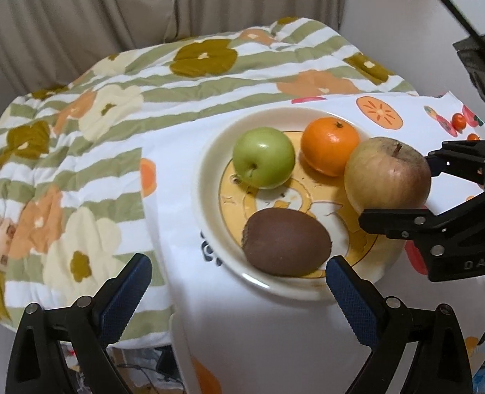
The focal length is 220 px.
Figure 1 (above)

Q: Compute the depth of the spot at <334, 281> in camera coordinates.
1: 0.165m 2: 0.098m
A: 2
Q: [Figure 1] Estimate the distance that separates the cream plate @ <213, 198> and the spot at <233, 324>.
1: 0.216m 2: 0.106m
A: 2
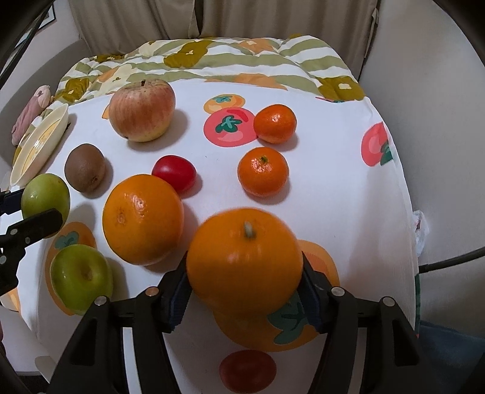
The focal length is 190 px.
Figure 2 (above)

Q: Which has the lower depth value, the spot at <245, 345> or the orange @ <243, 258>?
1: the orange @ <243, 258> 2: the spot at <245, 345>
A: 1
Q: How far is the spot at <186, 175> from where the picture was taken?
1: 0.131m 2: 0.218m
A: 1
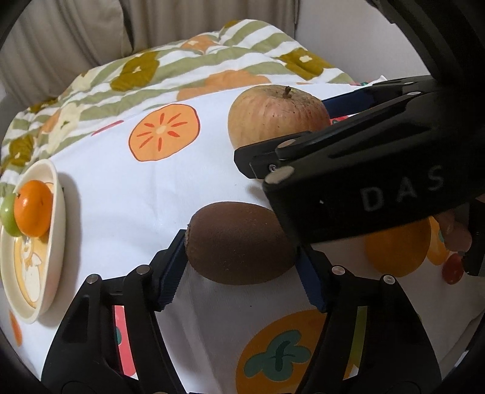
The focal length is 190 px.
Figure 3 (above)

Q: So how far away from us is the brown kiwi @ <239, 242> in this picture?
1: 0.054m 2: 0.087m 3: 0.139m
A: 2
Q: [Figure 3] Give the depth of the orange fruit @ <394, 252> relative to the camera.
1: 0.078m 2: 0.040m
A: 1
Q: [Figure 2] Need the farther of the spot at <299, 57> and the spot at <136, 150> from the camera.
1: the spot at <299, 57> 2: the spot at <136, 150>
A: 1
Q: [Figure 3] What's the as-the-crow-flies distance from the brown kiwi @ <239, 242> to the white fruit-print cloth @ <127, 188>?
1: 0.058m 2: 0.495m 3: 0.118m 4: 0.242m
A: 3
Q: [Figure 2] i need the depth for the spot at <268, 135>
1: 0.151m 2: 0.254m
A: 1
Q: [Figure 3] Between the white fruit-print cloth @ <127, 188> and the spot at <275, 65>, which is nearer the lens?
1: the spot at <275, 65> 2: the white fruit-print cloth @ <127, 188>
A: 2
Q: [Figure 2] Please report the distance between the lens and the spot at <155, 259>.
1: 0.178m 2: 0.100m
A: 2
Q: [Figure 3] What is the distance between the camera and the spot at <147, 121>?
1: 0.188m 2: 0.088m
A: 1
